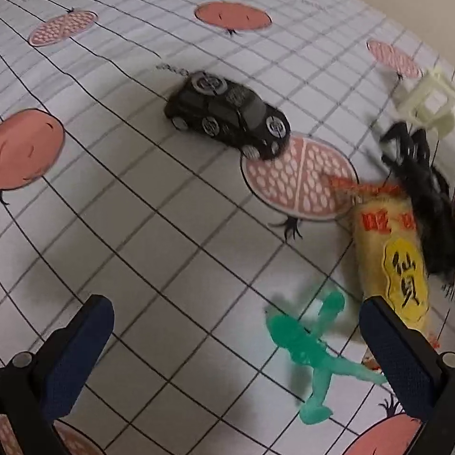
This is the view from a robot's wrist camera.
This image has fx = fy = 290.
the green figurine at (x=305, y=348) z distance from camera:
0.124 m
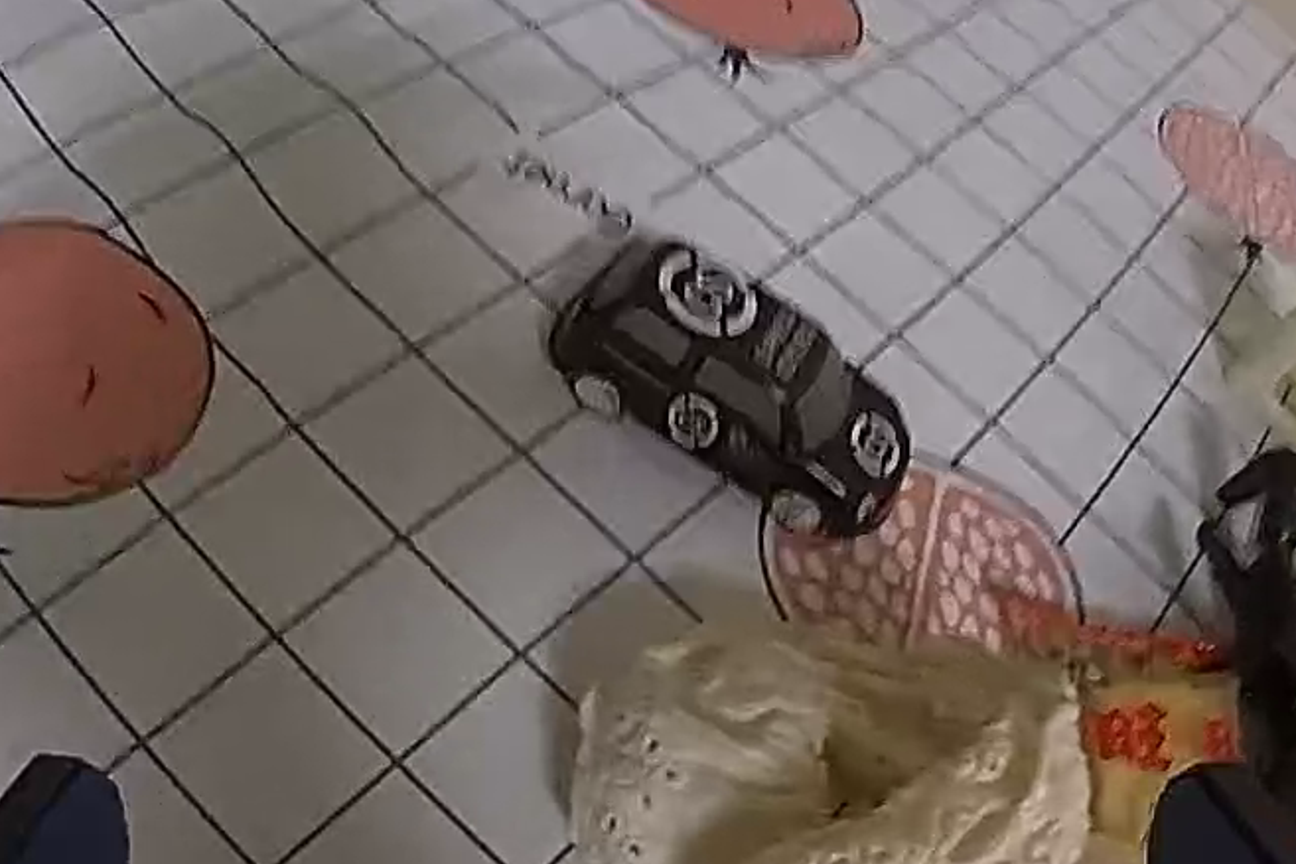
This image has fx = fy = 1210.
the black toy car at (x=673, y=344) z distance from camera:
0.217 m
